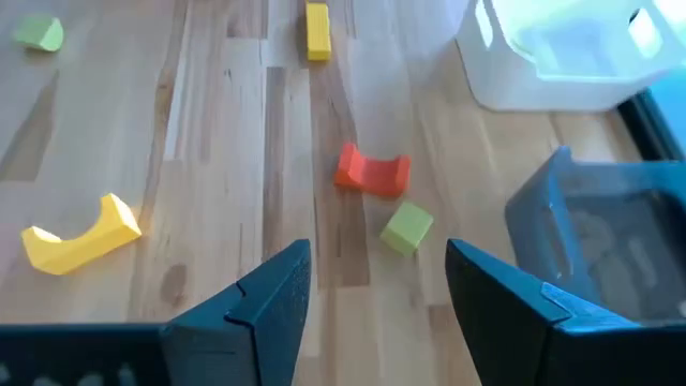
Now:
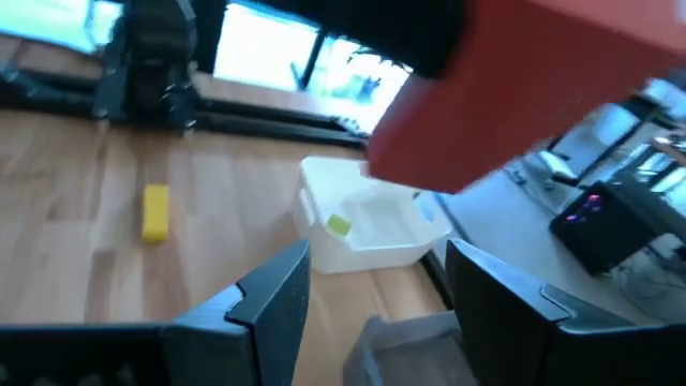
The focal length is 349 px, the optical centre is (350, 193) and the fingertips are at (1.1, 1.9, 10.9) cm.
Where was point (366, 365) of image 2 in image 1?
[546, 198]
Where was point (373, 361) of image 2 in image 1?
[558, 196]
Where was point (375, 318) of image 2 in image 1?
[563, 153]
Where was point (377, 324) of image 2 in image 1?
[565, 160]
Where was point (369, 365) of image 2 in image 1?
[551, 198]
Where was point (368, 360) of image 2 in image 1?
[550, 193]
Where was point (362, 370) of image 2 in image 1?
[540, 203]
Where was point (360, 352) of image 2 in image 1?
[539, 186]
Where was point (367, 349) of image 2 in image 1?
[550, 182]
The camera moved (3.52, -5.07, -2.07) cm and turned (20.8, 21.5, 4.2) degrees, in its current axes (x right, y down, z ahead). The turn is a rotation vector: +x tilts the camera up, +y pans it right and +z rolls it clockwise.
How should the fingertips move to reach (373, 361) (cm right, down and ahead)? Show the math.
Same point in image 1: (558, 196)
Lens distortion: small
Corrected for the turn = (558, 196) rotated by (-20.8, -21.5, -4.2) degrees = (417, 311)
Parallax in y = 311 - 361 = -50 px
Pixels from centre = 311 - 193 = 118 px
Depth = (focal length × move down - pixels from centre × move ahead) / parallax = (349 × (-5.07) - 118 × (-2.07)) / (-50) = (-1769.43 - (-244.26)) / (-50) = -1525.17 / (-50) = 30.5 cm
Right of the camera ≈ 2.1 cm
Down from the camera ≈ 14.9 cm
From the fingertips = (right, down, depth) - fingertips = (2.1, 14.9, 30.5) - (1.1, 1.9, 10.9) = (1.0, 13.0, 19.6) cm
Would closing now pinch that exact spot? no
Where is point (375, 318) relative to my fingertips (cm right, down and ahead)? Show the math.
Same point in image 1: (563, 153)
Lens distortion: small
Corrected for the turn = (563, 153) rotated by (-20.8, -21.5, -4.2) degrees = (414, 270)
Parallax in y = 270 - 318 = -48 px
Pixels from centre = 270 - 193 = 77 px
Depth = (focal length × move down - pixels from centre × move ahead) / parallax = (349 × (-5.07) - 77 × (-2.07)) / (-48) = (-1769.43 - (-159.39)) / (-48) = -1610.04 / (-48) = 33.5 cm
Right of the camera = (x - centre x) × depth / focal length = (375 - 350) × 33.5 / 349 = 2.4 cm
Down from the camera = (y - centre y) × depth / focal length = (318 - 193) × 33.5 / 349 = 12.0 cm
From the fingertips = (right, down, depth) - fingertips = (2.4, 12.0, 33.5) - (1.1, 1.9, 10.9) = (1.3, 10.1, 22.6) cm
Would closing now pinch that exact spot? no
